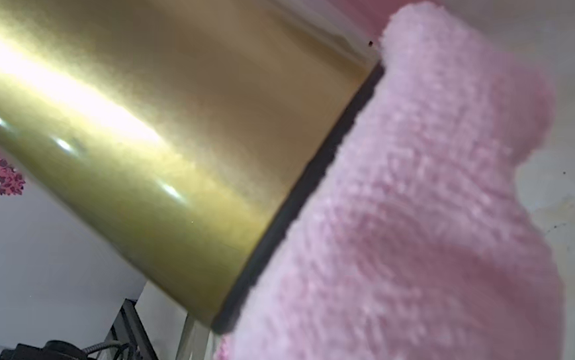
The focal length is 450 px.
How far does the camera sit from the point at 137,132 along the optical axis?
0.248 feet

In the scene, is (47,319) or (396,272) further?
(47,319)

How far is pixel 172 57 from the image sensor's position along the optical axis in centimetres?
7.5

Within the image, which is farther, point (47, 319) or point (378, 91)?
point (47, 319)

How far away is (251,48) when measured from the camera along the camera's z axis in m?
0.076

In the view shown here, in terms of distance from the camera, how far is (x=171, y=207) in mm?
76

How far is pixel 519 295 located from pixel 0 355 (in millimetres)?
488

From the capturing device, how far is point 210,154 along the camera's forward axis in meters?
0.072

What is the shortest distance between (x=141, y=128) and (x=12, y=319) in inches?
31.63

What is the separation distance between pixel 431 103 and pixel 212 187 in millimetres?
36

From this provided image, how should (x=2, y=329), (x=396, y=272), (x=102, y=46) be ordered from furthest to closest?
(x=2, y=329), (x=102, y=46), (x=396, y=272)

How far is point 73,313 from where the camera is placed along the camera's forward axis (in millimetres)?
780

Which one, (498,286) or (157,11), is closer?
(498,286)

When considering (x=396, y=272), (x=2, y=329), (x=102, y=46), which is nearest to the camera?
(x=396, y=272)

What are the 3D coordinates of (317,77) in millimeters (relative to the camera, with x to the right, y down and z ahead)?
(5, -17, 74)

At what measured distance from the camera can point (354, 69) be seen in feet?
0.247

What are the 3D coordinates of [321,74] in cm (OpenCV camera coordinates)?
(0.6, -1.7, 7.4)

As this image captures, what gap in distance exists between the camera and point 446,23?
6.8 cm

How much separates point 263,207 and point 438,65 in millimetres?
33

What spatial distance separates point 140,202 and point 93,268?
77.7 cm

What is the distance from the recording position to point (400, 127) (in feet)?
0.199

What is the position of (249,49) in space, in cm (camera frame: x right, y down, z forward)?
(-0.6, -2.2, 7.6)
